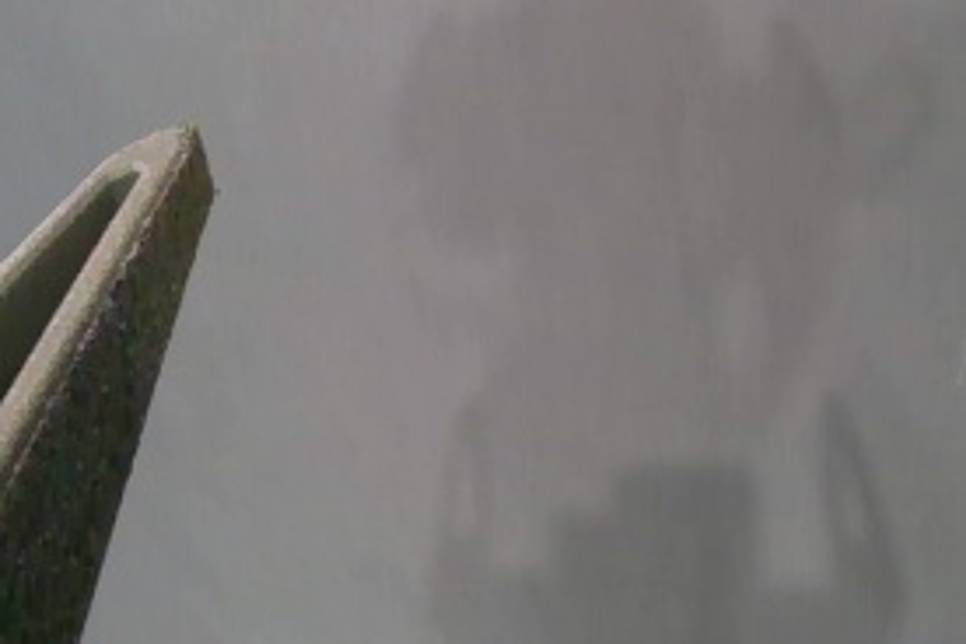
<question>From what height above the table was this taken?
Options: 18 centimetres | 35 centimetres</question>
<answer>35 centimetres</answer>
